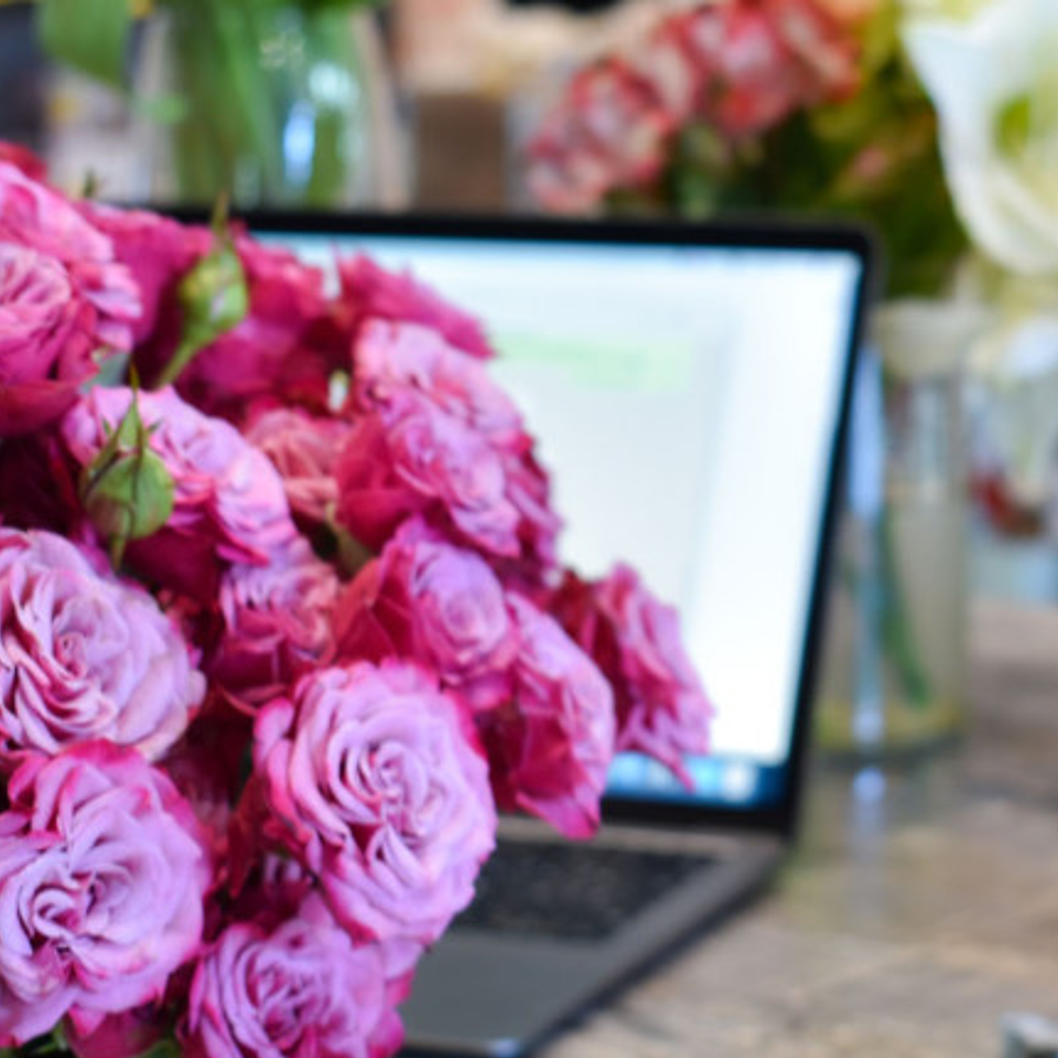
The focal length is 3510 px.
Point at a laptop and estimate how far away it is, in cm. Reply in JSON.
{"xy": [702, 525], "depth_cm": 111.4}
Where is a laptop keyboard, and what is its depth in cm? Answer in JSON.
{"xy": [572, 889], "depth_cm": 104.5}
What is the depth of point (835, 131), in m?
1.182
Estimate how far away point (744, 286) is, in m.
1.120
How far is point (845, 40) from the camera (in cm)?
115.9
